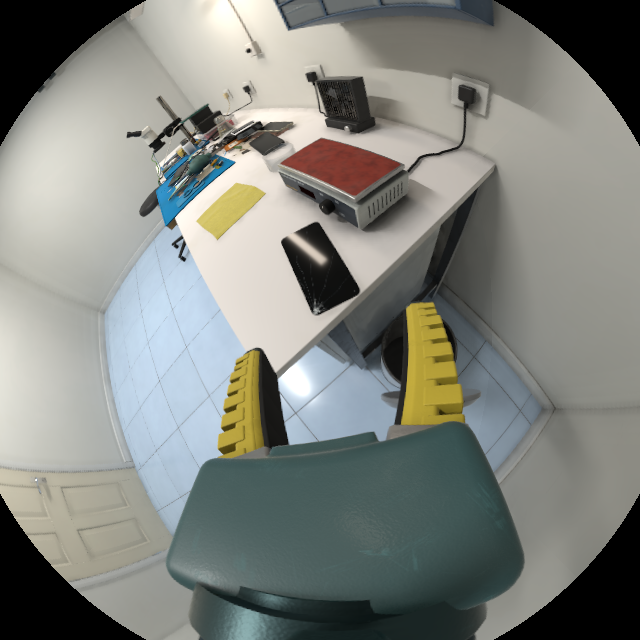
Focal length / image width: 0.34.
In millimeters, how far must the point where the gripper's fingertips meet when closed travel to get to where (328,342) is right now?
465

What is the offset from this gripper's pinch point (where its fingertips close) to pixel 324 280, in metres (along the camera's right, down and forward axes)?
(-0.004, -0.073, 0.167)

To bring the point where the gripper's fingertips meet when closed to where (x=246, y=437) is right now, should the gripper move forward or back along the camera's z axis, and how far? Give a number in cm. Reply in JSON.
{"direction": "back", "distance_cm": 6.8}

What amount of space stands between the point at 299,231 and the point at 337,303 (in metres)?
0.151

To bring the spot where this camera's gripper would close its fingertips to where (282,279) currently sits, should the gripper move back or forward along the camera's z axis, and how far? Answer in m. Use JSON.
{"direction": "forward", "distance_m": 0.190}

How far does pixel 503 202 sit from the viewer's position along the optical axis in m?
0.359

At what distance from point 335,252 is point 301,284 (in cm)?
7.0

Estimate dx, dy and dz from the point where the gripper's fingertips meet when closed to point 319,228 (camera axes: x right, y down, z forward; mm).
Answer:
(-11, -168, 200)

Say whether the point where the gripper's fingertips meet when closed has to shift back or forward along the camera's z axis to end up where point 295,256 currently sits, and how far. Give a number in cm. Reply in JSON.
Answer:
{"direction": "forward", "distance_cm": 19.5}

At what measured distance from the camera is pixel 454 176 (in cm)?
30.9

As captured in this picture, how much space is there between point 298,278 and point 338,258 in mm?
66

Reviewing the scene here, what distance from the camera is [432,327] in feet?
0.315

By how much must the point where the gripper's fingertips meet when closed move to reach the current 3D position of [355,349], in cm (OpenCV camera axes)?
(8.3, 6.0, 42.8)

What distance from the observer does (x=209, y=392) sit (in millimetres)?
1160

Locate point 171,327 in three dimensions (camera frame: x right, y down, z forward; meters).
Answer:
(-1.139, 0.058, 1.417)

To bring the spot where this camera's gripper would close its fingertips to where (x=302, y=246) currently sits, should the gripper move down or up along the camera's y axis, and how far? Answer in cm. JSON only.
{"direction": "up", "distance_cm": 13.5}

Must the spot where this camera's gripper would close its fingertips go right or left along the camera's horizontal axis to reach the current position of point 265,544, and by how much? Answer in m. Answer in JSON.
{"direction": "left", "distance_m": 0.021}

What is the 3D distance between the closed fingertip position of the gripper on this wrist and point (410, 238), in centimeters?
24.3

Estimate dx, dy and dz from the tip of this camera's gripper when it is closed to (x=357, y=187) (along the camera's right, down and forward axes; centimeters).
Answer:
(4.2, -20.2, 12.6)

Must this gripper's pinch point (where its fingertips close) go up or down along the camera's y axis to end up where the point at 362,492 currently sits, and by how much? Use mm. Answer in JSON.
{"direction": "down", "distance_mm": 17}
